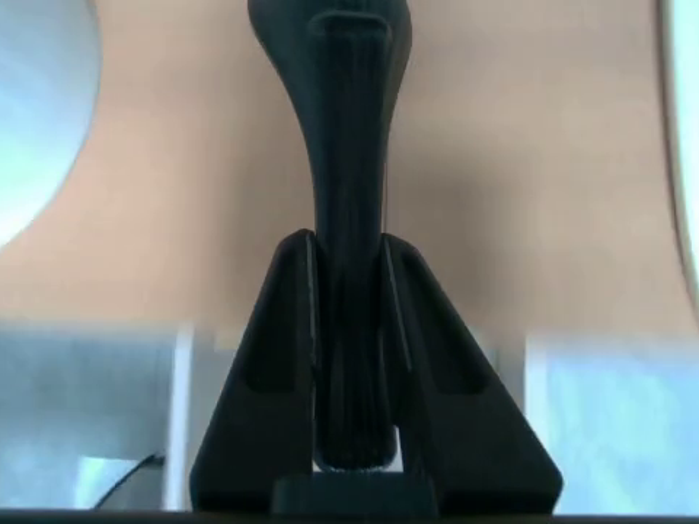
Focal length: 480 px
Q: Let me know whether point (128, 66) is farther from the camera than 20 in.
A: No.
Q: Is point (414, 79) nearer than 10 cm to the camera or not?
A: No.
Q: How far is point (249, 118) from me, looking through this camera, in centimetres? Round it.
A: Approximately 21 cm.
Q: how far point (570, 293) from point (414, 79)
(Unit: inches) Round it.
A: Approximately 4 in.
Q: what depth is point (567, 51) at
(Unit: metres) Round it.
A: Approximately 0.20 m.
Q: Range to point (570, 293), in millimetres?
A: Approximately 191 mm.
